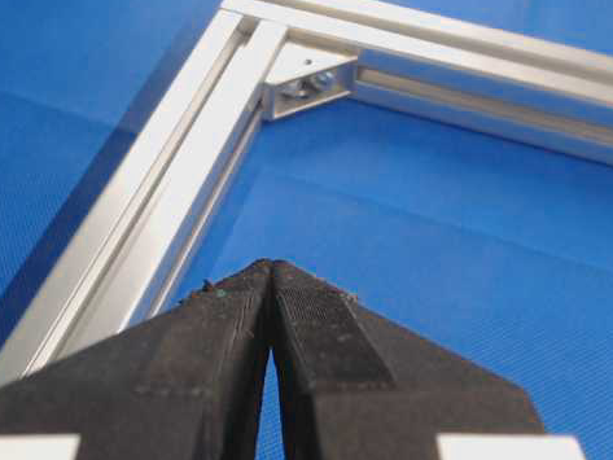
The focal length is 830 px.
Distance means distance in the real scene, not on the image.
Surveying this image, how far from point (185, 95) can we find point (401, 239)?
96 mm

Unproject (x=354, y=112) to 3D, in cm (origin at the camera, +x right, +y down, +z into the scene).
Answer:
(2.0, -4.9, 34.5)

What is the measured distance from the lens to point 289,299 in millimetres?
120

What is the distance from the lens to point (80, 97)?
0.338 m

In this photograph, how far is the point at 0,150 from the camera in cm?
31.4

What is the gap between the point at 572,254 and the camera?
30.3 centimetres

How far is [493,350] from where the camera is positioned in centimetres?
27.3

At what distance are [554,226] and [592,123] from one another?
48mm

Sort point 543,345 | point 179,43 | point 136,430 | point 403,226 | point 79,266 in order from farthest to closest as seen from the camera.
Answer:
point 179,43, point 403,226, point 543,345, point 79,266, point 136,430

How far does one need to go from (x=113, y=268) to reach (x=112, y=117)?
0.304ft

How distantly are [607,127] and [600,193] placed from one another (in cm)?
2.6

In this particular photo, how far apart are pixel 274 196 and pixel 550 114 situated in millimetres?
116

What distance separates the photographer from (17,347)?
9.02 inches

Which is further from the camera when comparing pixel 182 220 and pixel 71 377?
pixel 182 220

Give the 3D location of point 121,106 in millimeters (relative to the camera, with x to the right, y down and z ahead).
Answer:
(-76, -51, 336)

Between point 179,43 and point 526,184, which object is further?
point 179,43

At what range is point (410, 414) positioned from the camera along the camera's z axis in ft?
0.238

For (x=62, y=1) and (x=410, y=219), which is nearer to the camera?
(x=410, y=219)

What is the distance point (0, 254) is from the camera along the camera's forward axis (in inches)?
11.08

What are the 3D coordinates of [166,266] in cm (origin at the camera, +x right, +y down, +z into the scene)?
(-4.5, 1.2, 26.3)

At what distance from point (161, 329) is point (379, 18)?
0.878 ft

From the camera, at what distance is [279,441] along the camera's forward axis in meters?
0.242

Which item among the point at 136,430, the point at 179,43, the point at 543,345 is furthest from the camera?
the point at 179,43
